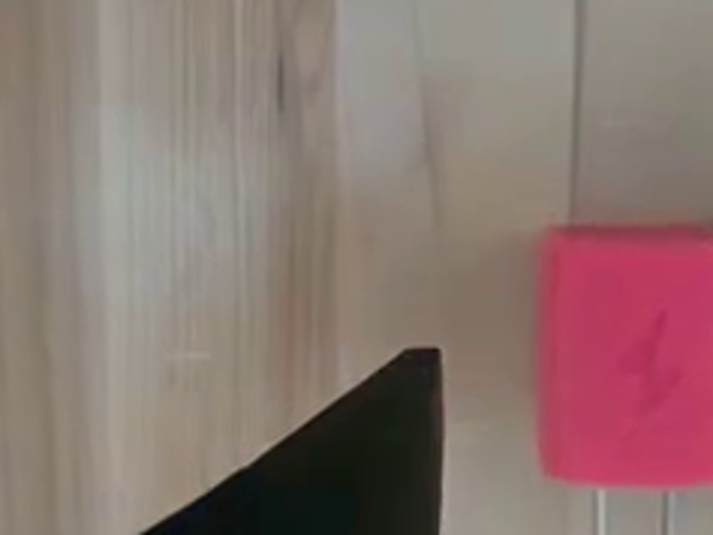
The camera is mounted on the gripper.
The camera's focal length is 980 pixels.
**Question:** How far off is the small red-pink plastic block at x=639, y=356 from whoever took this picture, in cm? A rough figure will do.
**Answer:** 15

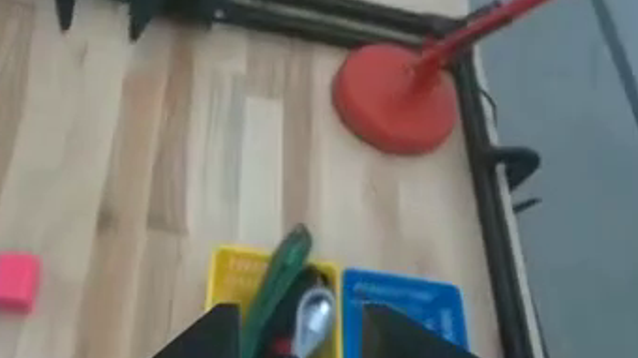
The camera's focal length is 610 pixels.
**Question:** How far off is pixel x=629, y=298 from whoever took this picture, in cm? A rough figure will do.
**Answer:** 203

